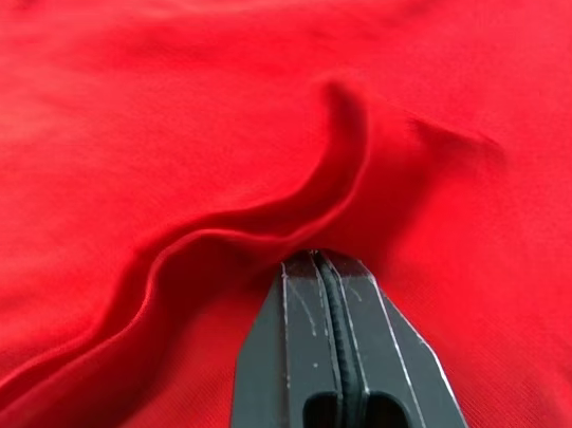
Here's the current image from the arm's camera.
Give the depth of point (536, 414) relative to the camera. 7.4 centimetres
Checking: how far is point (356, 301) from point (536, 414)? 3.9 centimetres
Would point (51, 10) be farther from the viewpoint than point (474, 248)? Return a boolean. True
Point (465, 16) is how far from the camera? 12.5 centimetres
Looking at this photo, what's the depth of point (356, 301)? 7.0 centimetres
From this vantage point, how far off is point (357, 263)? 7.9 centimetres
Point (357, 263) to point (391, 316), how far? 1.3 centimetres
